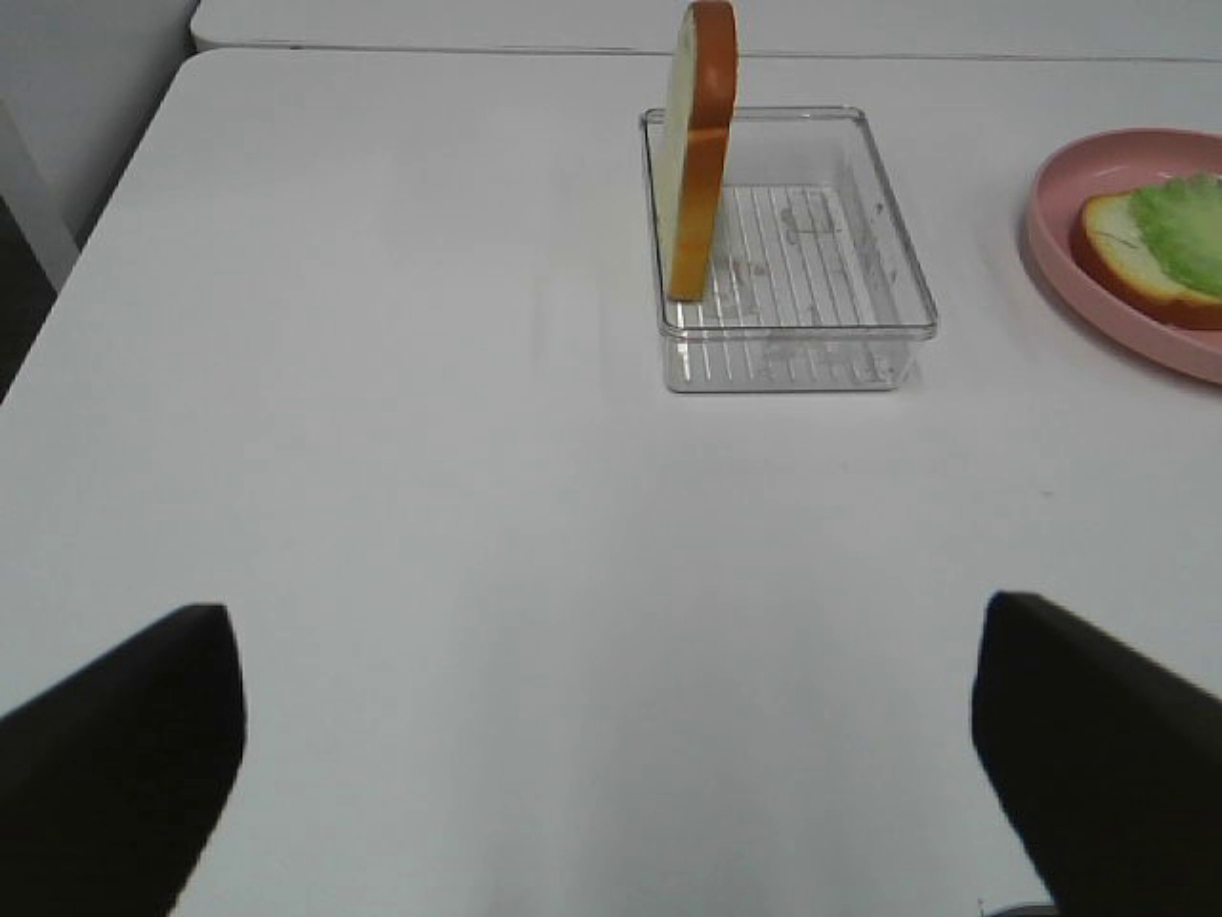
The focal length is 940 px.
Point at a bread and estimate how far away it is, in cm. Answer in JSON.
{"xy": [1110, 249], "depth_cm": 52.2}
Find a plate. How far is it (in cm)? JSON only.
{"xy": [1117, 161], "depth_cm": 59.0}
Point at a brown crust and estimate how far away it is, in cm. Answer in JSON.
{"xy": [1186, 314], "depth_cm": 50.2}
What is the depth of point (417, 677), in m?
0.377
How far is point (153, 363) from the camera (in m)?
0.487
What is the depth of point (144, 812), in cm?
9.7
